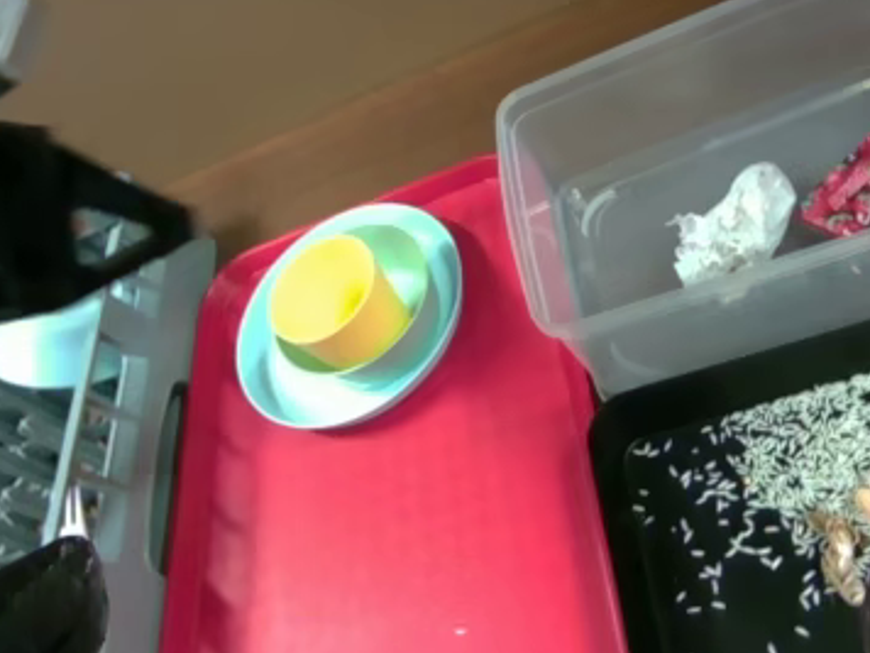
Which way is the yellow cup, left or right of the gripper jaws?
A. right
B. left
Answer: B
How far is the yellow cup from where the picture was taken?
A. 140.9 centimeters
B. 47.2 centimeters
C. 81.6 centimeters
Answer: B
